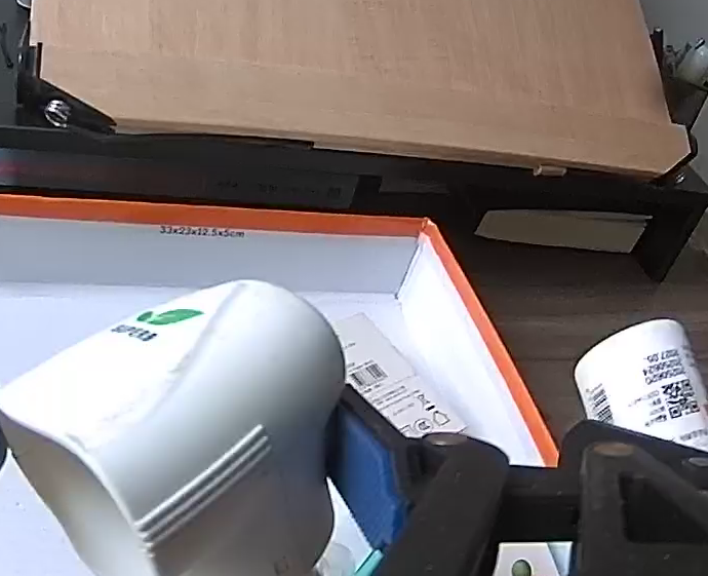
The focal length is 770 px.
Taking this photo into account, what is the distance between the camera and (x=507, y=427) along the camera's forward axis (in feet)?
1.043

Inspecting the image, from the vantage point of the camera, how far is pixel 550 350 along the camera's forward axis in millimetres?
420

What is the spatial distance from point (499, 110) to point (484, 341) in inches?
4.83

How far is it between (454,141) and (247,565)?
0.273 meters

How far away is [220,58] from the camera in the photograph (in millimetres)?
338

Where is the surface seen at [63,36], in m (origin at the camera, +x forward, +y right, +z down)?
(0.309, -0.126, -0.112)

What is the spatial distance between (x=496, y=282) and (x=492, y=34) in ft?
0.466

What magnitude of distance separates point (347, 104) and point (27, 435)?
263 mm

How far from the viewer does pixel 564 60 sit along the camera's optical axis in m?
0.431

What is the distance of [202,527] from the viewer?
10.8 cm

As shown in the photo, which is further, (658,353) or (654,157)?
(654,157)

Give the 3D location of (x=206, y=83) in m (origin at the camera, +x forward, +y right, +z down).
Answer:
(0.318, -0.062, -0.088)

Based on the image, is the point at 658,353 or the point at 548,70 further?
the point at 548,70

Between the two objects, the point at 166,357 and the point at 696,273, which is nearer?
the point at 166,357

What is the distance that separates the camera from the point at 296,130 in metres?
0.328

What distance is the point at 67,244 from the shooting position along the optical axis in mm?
322

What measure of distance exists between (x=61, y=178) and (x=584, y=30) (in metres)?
0.323

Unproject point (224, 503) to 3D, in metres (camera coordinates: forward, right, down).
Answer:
(0.110, -0.018, 0.032)

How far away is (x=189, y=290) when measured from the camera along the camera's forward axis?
1.177 ft

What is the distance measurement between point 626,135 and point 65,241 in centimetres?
31.2

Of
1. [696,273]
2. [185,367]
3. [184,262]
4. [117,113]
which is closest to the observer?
[185,367]

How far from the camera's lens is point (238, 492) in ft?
0.369

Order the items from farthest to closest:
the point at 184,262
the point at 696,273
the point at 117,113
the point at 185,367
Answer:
the point at 696,273
the point at 184,262
the point at 117,113
the point at 185,367
